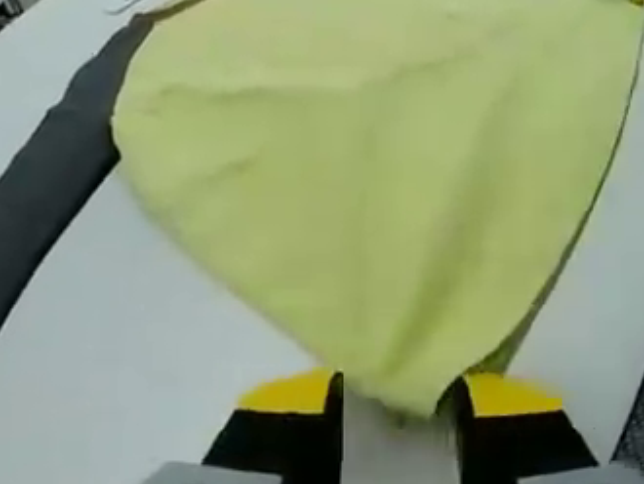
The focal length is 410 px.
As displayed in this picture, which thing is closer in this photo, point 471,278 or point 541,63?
point 471,278

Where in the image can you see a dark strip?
(4, 270)

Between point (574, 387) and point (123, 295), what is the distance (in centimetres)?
18.5

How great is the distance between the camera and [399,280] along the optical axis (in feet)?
0.49

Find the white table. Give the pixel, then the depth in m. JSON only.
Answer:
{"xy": [141, 348], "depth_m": 0.156}

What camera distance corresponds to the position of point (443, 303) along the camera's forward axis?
141 millimetres

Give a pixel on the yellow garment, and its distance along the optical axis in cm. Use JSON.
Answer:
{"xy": [375, 133], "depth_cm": 19.2}

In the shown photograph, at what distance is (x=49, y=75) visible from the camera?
1.157 ft

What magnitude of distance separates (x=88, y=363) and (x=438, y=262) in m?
0.16

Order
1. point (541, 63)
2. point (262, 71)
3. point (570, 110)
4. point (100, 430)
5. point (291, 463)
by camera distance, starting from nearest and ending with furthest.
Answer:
point (291, 463) → point (100, 430) → point (570, 110) → point (541, 63) → point (262, 71)

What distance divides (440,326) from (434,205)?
0.05m

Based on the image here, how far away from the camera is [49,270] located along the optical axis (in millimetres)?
193

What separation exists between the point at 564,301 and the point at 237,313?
0.405 ft

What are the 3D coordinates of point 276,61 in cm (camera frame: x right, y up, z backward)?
(-3.2, 11.3, -24.4)

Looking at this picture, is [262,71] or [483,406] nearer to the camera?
[483,406]

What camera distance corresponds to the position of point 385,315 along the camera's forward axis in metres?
0.14

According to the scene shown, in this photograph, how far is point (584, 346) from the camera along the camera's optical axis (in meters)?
0.12

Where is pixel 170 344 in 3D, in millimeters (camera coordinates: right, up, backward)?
(-62, -42, -155)

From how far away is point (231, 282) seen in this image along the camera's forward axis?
16.5cm

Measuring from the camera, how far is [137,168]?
210mm
